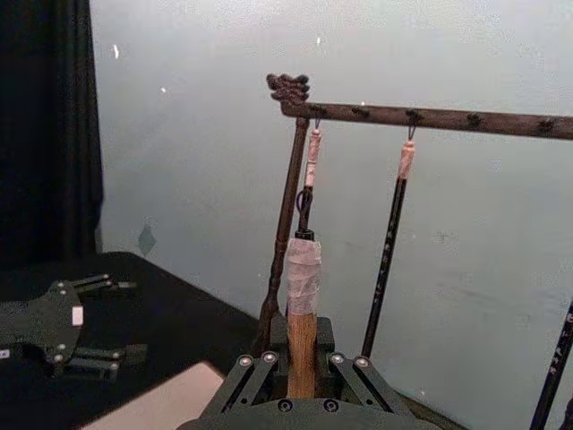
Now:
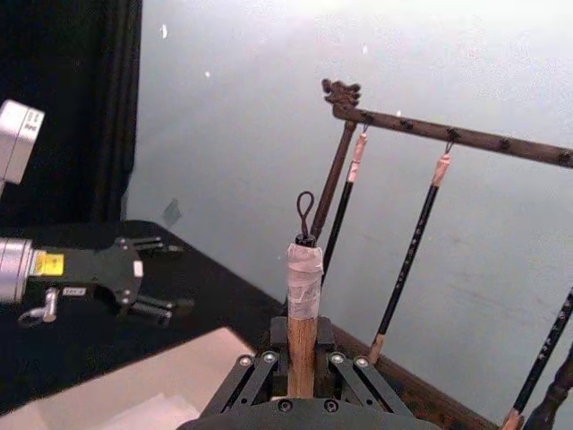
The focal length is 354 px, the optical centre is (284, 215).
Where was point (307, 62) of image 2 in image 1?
[261, 63]
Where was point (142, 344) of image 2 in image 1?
[106, 395]
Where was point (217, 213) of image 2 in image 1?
[190, 235]
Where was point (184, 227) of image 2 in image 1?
[159, 254]
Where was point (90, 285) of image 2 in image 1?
[14, 345]
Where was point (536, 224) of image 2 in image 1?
[527, 208]
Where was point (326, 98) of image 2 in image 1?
[273, 96]
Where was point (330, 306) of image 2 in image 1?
hidden
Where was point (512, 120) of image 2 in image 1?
[484, 96]
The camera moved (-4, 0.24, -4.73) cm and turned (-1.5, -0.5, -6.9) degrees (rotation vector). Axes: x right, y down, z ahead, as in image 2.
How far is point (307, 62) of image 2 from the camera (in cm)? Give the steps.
In image 1: (261, 63)
Lens distortion: small
Without the rotation = (261, 63) rotated by (1.5, 0.5, 6.9) degrees = (283, 50)
Parallax in x = 283 - 307 = -24 px
Pixels from centre = 283 - 284 = -1 px
Depth = (focal length · move right - pixels from centre · move ahead) / parallax = (354 · (-4) - (-1) · (-4.73)) / (-24) = (-1416 - 4.73) / (-24) = -1420.73 / (-24) = 59.2 cm
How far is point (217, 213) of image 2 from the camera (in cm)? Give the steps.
In image 1: (190, 235)
Lens distortion: small
Without the rotation = (190, 235) rotated by (1.5, 0.5, 6.9) degrees = (192, 214)
Parallax in x = 192 - 217 = -25 px
Pixels from centre = 192 - 284 = -92 px
Depth = (focal length · move right - pixels from centre · move ahead) / parallax = (354 · (-4) - (-92) · (-4.73)) / (-25) = (-1416 - 435.16) / (-25) = -1851.16 / (-25) = 74.0 cm
